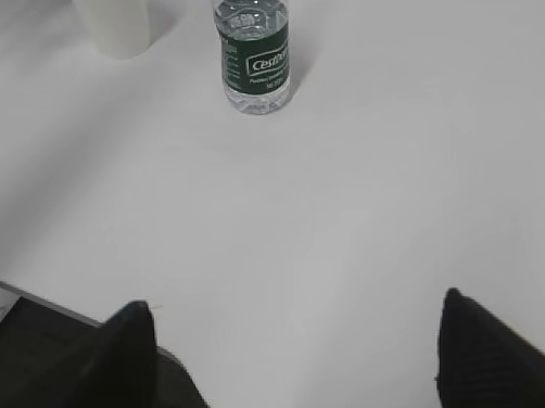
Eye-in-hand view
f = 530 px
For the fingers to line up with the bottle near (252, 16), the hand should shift 2.8 centimeters left.
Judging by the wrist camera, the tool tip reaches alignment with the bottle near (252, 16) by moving up.
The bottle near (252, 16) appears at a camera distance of 39.4 centimeters.
